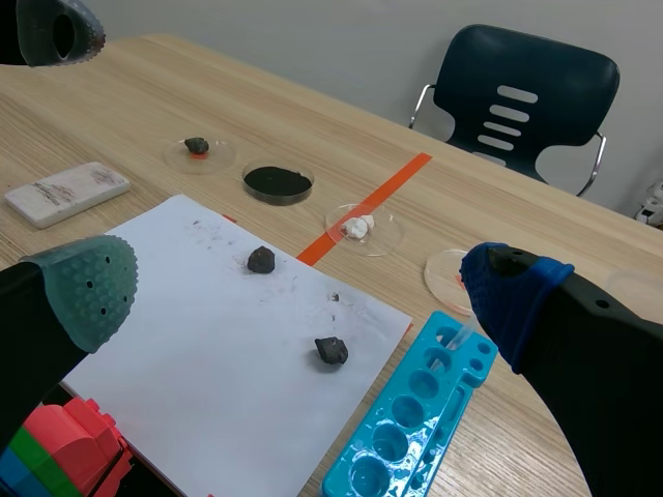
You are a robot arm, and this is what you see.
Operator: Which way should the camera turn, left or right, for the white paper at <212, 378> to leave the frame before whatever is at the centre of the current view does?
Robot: Right.
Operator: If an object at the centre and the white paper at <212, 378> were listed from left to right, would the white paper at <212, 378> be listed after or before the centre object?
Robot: Before.
